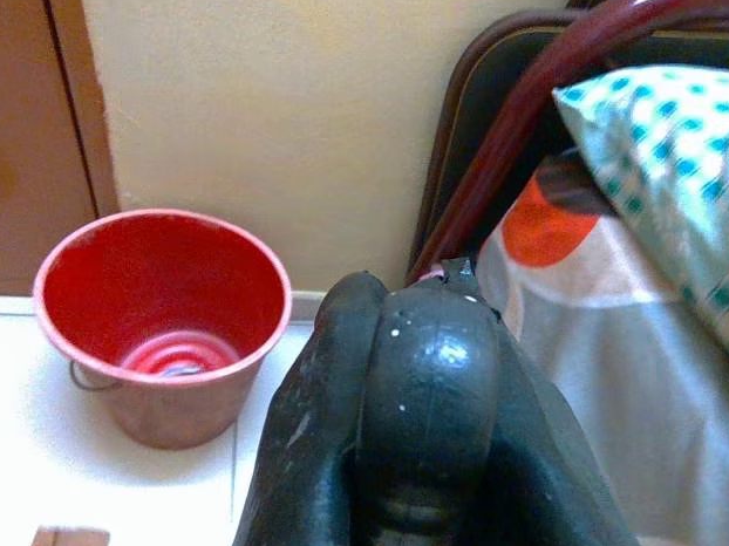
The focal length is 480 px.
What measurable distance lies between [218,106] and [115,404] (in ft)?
1.333

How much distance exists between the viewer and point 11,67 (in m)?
0.537

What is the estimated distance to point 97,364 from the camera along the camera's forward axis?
21.38 inches

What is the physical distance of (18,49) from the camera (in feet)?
1.718

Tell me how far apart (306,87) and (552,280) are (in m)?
0.370

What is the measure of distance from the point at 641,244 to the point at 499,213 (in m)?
0.213

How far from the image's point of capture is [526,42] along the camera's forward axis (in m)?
0.513

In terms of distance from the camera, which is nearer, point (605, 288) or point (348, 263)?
point (605, 288)

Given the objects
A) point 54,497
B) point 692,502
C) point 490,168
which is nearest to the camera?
point 692,502

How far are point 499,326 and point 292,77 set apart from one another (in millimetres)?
569

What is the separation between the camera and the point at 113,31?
1.695 feet

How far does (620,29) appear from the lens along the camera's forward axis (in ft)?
1.445

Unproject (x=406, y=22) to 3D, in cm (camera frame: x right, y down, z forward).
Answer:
(4.8, -28.7, 53.8)

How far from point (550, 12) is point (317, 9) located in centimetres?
25.5

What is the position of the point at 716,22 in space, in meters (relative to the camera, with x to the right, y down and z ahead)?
(0.334, -0.237, 0.445)

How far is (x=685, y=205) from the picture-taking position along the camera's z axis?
14.26 inches

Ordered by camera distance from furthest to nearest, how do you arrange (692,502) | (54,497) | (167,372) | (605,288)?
1. (167,372)
2. (54,497)
3. (605,288)
4. (692,502)

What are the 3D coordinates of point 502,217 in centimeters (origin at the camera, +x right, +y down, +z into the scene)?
(17.8, -7.2, 61.0)

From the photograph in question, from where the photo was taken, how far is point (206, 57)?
1.800ft

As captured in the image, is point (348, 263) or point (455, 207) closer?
point (455, 207)

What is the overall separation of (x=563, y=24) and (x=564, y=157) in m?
0.147

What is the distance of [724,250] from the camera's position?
0.334 m

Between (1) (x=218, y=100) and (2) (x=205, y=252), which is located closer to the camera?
(1) (x=218, y=100)
